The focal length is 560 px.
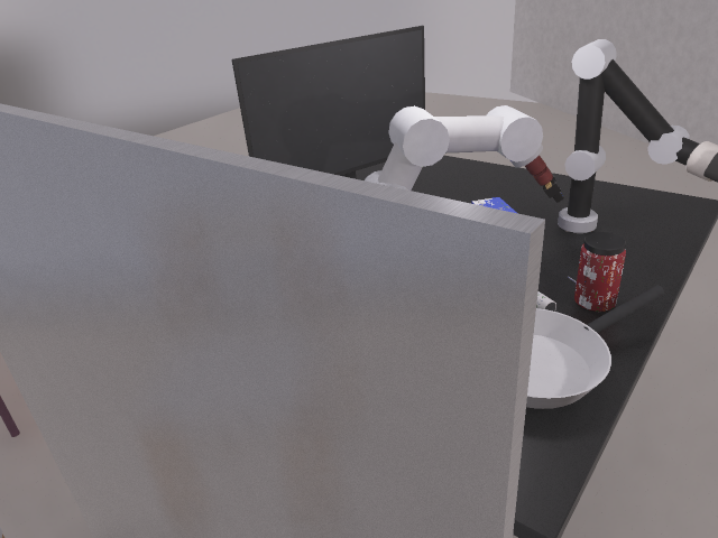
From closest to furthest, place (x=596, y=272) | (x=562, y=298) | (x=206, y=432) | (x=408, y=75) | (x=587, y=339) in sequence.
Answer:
1. (x=206, y=432)
2. (x=587, y=339)
3. (x=596, y=272)
4. (x=562, y=298)
5. (x=408, y=75)

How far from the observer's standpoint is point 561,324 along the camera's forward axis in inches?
39.93

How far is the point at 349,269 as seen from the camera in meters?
0.397

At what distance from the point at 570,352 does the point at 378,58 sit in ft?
2.775

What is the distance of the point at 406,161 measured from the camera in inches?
45.82

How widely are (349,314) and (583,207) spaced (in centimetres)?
109.9

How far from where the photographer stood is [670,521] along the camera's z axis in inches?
60.70

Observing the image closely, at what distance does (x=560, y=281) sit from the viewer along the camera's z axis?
119.1cm

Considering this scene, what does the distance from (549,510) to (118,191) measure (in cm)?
64.8

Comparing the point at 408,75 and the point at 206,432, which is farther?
the point at 408,75

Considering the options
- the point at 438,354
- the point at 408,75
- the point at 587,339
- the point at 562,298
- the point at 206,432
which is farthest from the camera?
the point at 408,75

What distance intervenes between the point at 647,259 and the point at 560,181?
1.597 feet

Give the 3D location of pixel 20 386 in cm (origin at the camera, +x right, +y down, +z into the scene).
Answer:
(-77.8, 27.0, 128.7)

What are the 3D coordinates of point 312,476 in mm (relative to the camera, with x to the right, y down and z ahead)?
(-48, 215, 576)

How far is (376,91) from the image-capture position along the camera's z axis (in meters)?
1.421

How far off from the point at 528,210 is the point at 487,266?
1.257 metres

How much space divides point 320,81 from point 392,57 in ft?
0.705

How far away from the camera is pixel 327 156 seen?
55.57 inches

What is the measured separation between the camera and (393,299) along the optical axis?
0.383 metres

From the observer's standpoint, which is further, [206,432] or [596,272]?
[596,272]

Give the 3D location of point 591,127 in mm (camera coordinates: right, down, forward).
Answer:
(523, -319, 1257)

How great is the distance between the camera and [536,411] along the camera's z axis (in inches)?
34.47

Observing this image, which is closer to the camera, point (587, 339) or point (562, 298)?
point (587, 339)
